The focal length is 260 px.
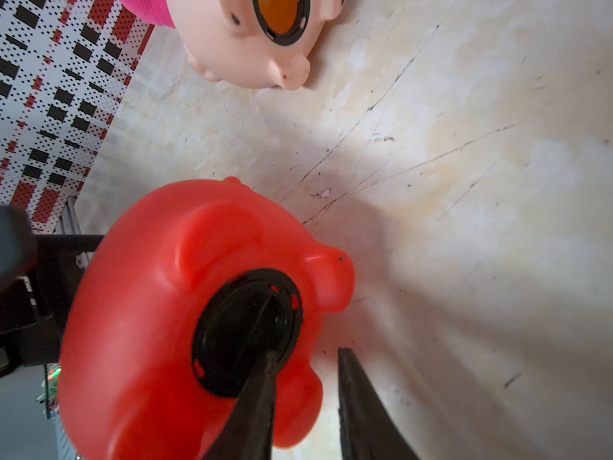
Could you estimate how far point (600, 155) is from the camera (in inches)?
3.96

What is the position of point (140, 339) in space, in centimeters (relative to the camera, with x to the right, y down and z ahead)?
(-5.3, 3.2, 8.1)

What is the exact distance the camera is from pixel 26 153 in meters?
0.451

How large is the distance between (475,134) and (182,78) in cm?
35.2

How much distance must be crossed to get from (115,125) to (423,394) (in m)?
0.569

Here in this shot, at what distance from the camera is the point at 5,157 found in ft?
1.429

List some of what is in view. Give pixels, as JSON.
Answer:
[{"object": "black belly plug", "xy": [247, 331]}]

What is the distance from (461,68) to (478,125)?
0.034 m

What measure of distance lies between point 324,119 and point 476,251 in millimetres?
122

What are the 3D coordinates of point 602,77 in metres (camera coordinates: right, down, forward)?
(0.120, -0.058, 0.105)

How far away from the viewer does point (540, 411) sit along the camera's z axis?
96 mm

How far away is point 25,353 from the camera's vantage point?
0.141 m

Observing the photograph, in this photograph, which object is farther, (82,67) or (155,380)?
(82,67)

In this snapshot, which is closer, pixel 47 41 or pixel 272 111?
pixel 272 111

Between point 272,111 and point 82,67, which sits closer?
point 272,111

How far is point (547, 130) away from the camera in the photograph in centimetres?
11.1

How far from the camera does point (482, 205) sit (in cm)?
11.9

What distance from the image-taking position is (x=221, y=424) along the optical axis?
0.092 m
